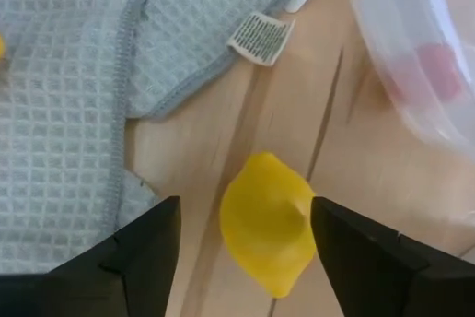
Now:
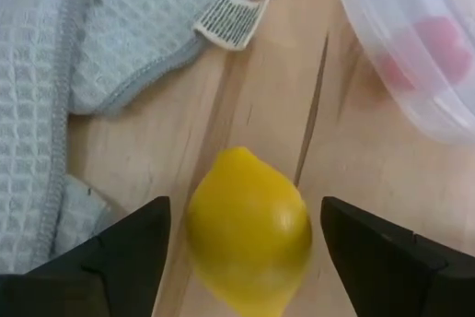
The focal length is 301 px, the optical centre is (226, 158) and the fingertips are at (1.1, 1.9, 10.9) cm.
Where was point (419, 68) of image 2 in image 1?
[416, 88]
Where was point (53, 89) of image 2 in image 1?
[113, 99]
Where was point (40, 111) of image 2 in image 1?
[102, 117]
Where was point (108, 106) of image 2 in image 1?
[156, 112]
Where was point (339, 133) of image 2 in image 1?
[347, 137]
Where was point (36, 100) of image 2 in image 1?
[99, 108]
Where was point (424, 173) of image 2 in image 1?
[416, 173]
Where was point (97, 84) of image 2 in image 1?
[148, 94]
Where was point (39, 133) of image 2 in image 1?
[101, 134]
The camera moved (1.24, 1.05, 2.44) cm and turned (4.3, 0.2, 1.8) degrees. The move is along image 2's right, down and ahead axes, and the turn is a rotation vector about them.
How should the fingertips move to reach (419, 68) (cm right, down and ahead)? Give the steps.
In image 1: (416, 88)
Lens distortion: small
With the camera's turn undone = (416, 88) rotated by (-4.3, -0.2, -1.8) degrees = (410, 106)
Parallax in y = 106 - 68 = 38 px
Pixels from centre = 106 - 158 = -52 px
Depth = (focal length · move down - pixels from centre · move ahead) / parallax = (301 · 1.05 - (-52) · 2.44) / 38 = (316.05 - (-126.88)) / 38 = 442.93 / 38 = 11.7 cm
Right of the camera = (x - centre x) · depth / focal length = (419 - 226) · 11.7 / 301 = 7.5 cm
Down from the camera = (y - centre y) · depth / focal length = (68 - 158) · 11.7 / 301 = -3.5 cm
From the fingertips = (right, down, depth) - fingertips = (7.5, -3.5, 11.7) - (1.1, 1.9, 10.9) = (6.4, -5.4, 0.8) cm
Would closing now pinch that exact spot? no
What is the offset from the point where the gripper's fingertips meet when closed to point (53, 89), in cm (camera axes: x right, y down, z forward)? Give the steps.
In image 1: (113, 99)
Lens distortion: small
With the camera's turn undone = (113, 99) rotated by (-4.3, -0.2, -1.8) degrees = (112, 126)
Parallax in x = 112 - 53 = 59 px
Pixels from centre = 112 - 226 = -114 px
Depth = (focal length · move right - pixels from centre · move ahead) / parallax = (301 · 1.24 - (-114) · 2.44) / 59 = (373.24 - (-278.16)) / 59 = 651.4 / 59 = 11.0 cm
Right of the camera = (x - centre x) · depth / focal length = (53 - 226) · 11.0 / 301 = -6.3 cm
Down from the camera = (y - centre y) · depth / focal length = (89 - 158) · 11.0 / 301 = -2.5 cm
From the fingertips = (right, down, depth) - fingertips = (-6.3, -2.5, 11.0) - (1.1, 1.9, 10.9) = (-7.4, -4.4, 0.1) cm
Would closing now pinch that exact spot? no
